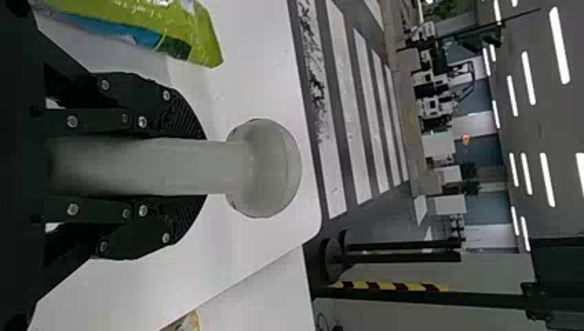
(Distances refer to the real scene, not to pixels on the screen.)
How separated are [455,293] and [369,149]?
8.848 ft

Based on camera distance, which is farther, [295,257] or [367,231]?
[367,231]

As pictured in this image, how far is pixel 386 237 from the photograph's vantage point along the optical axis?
12.571ft

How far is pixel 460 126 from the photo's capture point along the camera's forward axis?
13.470m

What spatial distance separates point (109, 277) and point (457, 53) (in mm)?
13807

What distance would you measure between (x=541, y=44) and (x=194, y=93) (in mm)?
7583

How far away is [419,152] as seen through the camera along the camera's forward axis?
6834 mm

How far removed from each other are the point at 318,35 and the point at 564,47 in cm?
452.8

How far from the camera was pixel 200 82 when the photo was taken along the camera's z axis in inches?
13.02

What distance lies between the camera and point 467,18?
517.25 inches

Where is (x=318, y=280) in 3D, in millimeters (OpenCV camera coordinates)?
(154, 812, 2084)

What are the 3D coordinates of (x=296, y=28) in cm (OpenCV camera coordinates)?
(0.1, -109.5, 240.3)

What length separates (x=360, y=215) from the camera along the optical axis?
10.033 feet

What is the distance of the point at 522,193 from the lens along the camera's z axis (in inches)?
390.80

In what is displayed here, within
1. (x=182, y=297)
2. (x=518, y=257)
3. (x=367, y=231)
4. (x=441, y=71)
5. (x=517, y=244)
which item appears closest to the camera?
(x=182, y=297)

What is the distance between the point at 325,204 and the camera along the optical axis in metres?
2.378

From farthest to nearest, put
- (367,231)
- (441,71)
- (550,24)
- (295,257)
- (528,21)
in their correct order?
(441,71) > (528,21) > (550,24) > (367,231) > (295,257)

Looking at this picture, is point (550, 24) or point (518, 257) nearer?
point (518, 257)

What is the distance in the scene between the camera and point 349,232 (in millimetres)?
2698

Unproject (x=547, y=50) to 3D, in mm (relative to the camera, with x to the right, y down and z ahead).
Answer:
(4650, -2113, 5504)

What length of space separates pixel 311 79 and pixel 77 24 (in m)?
2.383

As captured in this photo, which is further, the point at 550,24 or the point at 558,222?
the point at 558,222

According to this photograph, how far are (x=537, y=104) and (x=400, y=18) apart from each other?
145.16 inches
